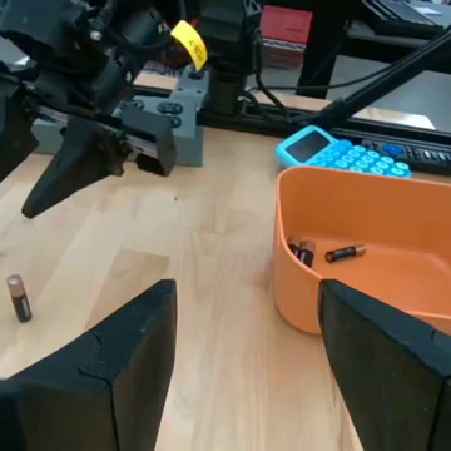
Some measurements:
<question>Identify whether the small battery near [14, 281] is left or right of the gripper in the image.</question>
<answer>left</answer>
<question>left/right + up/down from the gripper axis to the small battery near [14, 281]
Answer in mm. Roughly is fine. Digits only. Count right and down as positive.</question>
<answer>-151, 76</answer>
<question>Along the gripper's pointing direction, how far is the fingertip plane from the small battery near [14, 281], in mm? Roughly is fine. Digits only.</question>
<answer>158</answer>
